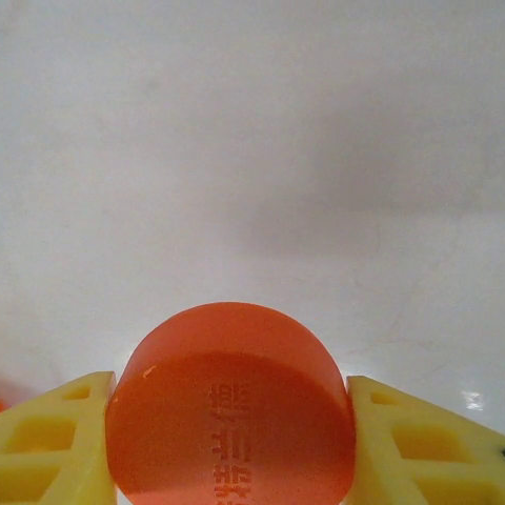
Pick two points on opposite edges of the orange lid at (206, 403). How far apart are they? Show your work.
True span: about 4.2 cm
Edges: (109, 403), (348, 403)
Apparent span = 348 - 109 = 239 px
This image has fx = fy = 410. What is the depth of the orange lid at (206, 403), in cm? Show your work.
Depth = focal length * true span / apparent span = 410 * 4.2 / 239 = 7.2 cm
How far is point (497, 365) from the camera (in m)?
0.138
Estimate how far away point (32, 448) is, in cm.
6.6
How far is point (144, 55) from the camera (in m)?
0.143
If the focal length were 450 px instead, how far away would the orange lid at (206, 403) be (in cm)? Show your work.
Depth = focal length * true span / apparent span = 450 * 4.2 / 239 = 7.9 cm
